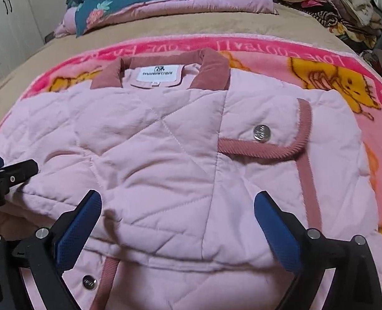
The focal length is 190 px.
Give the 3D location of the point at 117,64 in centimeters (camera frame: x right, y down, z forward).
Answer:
(-13.3, -16.4, 30.3)

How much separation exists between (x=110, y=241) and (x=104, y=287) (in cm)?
4.1

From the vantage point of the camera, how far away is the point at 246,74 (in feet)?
0.872

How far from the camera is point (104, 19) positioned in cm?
80.7

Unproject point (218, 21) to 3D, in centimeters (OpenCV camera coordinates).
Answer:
(12.6, -55.5, 65.5)

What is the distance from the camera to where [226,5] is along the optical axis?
30.09 inches

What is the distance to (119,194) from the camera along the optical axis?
122 millimetres

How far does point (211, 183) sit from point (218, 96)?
0.265ft

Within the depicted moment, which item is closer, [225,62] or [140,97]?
[140,97]

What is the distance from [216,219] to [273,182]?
4.5 centimetres

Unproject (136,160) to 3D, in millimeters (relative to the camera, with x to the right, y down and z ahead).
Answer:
(-39, 4, 134)

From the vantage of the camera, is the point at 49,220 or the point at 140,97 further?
the point at 140,97

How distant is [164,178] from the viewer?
0.128 metres

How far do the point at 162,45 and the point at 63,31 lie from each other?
121.1 cm

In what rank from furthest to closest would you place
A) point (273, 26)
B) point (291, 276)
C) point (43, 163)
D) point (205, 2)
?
point (205, 2) > point (273, 26) > point (43, 163) > point (291, 276)

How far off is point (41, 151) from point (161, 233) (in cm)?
14.4

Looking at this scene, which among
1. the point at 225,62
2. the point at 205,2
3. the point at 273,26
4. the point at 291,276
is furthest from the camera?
the point at 205,2

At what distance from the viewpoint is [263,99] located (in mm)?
153

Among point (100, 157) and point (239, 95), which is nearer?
point (100, 157)

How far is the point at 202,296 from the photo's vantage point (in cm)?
10.6

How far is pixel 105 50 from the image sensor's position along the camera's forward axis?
46.1 cm

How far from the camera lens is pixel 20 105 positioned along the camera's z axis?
226 mm

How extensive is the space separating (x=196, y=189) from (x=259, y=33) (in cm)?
64.0
